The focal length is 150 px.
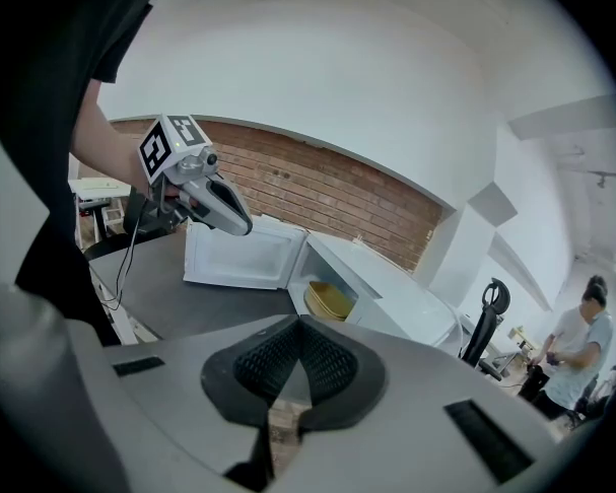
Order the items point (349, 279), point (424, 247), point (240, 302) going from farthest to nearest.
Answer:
point (424, 247) > point (240, 302) > point (349, 279)

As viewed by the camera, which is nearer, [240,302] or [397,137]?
[240,302]

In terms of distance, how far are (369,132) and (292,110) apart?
420mm

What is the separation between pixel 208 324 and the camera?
32.3cm

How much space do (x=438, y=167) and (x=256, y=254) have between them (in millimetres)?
1054

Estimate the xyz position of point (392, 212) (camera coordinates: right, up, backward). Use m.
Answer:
(0.538, 0.214, -0.899)

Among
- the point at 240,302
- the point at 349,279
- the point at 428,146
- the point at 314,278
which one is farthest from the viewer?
the point at 428,146

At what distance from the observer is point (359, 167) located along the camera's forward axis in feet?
2.743

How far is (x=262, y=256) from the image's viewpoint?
0.492 meters

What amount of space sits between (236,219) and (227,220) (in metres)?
0.012

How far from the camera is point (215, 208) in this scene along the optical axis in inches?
6.79

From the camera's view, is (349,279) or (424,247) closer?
(349,279)

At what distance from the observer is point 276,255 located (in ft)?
1.674

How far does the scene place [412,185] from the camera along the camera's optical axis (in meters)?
0.753

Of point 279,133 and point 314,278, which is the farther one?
point 279,133

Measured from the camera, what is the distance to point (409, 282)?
0.356 m

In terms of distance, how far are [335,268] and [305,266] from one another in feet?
0.695

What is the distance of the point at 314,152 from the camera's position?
0.827 m

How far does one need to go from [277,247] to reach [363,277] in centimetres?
30.4

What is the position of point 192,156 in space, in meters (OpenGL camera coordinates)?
(-0.154, 0.119, -0.156)

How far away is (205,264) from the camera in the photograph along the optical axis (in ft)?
1.353

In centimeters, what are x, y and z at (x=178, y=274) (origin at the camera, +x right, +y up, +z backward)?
(-43.0, -9.7, -41.5)

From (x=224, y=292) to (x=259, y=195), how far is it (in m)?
0.674
